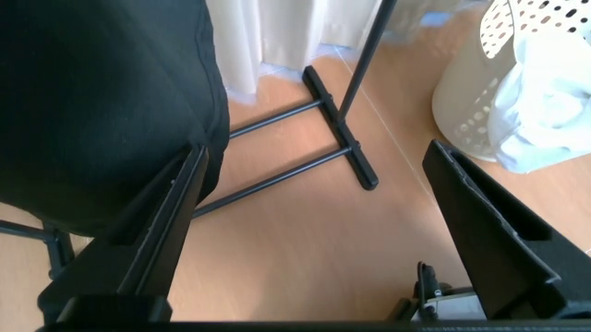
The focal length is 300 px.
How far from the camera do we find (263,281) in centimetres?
70.0

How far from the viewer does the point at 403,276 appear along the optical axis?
2.358ft

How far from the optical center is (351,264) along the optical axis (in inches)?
28.59

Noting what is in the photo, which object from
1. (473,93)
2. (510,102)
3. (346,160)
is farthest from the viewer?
(346,160)

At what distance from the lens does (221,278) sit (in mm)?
695

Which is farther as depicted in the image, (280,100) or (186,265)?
(280,100)

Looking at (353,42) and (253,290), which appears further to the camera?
(353,42)

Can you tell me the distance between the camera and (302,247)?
737 mm

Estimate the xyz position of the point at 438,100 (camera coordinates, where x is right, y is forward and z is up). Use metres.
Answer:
(0.416, 0.855, 0.191)

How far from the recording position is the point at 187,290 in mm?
675

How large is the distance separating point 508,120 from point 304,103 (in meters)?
0.488

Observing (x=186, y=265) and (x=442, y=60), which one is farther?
(x=442, y=60)

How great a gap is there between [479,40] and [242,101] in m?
0.600

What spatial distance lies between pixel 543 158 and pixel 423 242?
0.315m

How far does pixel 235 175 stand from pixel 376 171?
0.380m

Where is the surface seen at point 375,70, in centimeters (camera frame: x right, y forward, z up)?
(26.4, 95.4, 30.9)

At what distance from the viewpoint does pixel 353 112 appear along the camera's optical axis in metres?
0.888

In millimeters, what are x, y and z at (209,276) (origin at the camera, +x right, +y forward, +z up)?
(-191, 698, -251)

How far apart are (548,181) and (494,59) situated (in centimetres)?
47.7

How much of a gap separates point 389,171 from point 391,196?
0.071m

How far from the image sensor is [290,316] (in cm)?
67.5

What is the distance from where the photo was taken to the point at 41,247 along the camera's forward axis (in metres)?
0.728

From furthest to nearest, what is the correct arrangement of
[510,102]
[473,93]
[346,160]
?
1. [346,160]
2. [473,93]
3. [510,102]
